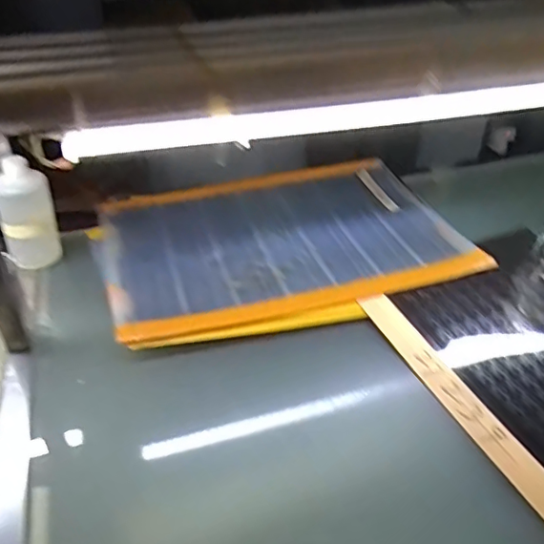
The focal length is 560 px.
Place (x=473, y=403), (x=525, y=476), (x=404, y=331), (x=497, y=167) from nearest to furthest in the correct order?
(x=525, y=476)
(x=473, y=403)
(x=404, y=331)
(x=497, y=167)

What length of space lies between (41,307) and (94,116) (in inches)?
13.09

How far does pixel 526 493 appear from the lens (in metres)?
0.57

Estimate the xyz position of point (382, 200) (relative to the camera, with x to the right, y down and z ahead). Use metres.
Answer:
(0.202, -0.130, 1.022)

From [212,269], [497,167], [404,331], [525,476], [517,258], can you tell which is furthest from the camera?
[497,167]

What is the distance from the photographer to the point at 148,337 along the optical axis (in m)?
0.72

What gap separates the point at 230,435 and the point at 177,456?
0.309 ft

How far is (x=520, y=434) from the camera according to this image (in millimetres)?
612

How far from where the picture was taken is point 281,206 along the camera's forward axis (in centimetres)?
105.9

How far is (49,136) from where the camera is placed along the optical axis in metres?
0.60

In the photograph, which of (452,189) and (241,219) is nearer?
(241,219)

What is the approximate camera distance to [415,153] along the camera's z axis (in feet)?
6.32

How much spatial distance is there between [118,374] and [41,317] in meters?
0.15

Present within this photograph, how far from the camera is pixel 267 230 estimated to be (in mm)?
1044

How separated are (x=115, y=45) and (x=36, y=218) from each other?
0.30m

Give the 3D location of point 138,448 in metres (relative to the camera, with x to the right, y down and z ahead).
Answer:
(-0.225, 0.298, 0.942)

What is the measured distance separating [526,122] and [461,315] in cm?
195.1

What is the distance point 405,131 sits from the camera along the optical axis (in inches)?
71.85

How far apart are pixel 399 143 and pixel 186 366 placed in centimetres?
129.9

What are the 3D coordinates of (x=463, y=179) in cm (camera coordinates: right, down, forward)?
(44.1, -21.2, 128.3)

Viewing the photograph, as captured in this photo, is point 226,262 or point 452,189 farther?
point 452,189

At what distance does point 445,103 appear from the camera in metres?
0.68
